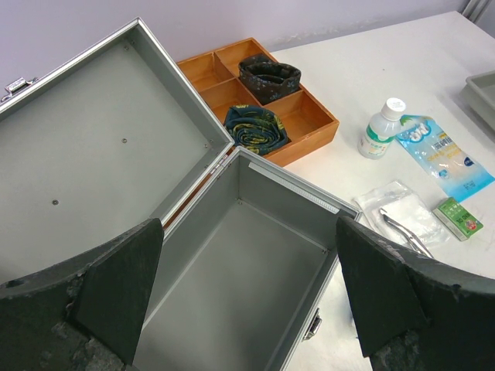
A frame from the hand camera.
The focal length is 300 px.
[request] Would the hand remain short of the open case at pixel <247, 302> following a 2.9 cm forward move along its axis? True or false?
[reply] True
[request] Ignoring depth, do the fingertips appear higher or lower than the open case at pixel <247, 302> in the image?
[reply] Higher
